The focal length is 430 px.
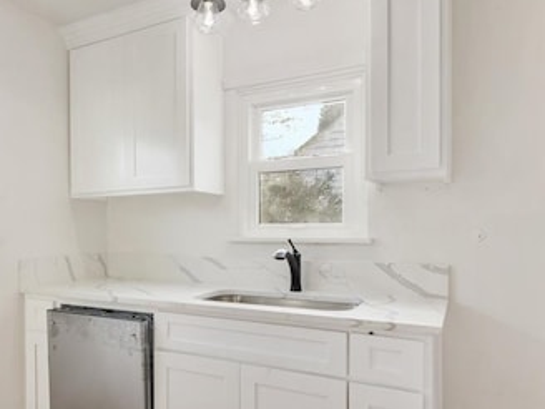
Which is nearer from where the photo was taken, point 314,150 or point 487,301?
point 487,301

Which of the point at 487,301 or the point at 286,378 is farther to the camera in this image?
the point at 487,301

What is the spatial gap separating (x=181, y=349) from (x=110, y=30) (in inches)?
71.7

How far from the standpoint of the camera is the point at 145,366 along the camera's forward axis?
1836 millimetres

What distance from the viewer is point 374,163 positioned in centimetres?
188

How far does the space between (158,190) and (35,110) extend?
34.1 inches

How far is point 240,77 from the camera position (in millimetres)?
2474

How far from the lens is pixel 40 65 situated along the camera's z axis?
245 cm

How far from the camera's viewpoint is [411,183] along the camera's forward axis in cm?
211

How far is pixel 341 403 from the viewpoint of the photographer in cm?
154

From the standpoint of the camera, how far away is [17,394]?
2.16 meters

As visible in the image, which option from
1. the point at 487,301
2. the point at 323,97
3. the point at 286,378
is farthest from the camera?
the point at 323,97

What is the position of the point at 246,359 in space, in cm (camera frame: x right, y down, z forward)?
(-11, 63, 169)

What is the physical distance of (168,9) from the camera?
2314 mm

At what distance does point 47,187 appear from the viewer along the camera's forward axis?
2442 millimetres

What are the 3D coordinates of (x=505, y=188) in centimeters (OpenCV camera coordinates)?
(98, -5, 199)

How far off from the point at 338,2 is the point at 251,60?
51 centimetres

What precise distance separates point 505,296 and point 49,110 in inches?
100

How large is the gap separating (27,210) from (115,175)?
1.72 feet

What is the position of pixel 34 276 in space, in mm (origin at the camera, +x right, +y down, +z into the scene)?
(-1348, 408, 2286)

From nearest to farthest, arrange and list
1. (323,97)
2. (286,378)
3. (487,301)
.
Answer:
(286,378)
(487,301)
(323,97)

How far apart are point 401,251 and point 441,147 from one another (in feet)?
1.81

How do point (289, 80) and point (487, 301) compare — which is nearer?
point (487, 301)
